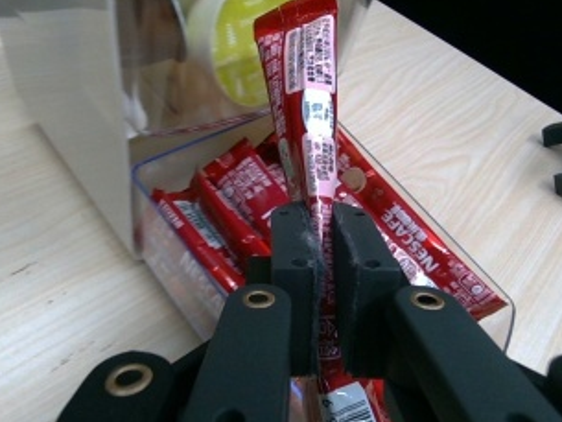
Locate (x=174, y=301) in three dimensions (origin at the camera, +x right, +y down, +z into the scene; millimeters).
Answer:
(-60, 50, 224)

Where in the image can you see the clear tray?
(168, 255)

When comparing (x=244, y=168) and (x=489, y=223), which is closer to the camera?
(x=244, y=168)

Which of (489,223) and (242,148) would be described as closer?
(242,148)

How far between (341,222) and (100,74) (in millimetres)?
105

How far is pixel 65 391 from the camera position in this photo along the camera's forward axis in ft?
0.605

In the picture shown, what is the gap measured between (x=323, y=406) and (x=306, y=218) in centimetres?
4.4

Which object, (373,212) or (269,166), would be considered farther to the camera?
(373,212)

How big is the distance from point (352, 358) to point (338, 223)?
3.0cm

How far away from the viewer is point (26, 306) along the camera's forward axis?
20.4 cm

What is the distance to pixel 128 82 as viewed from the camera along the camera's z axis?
0.134 metres

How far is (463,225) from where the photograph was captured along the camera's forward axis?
12.73 inches

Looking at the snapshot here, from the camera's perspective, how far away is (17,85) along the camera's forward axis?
0.254 m

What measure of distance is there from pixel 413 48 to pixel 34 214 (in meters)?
0.478

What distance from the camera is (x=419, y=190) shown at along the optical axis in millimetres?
337

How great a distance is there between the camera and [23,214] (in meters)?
0.235

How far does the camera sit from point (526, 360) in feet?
0.837

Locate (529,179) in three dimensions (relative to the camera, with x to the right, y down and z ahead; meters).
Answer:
(0.245, -0.031, 0.391)
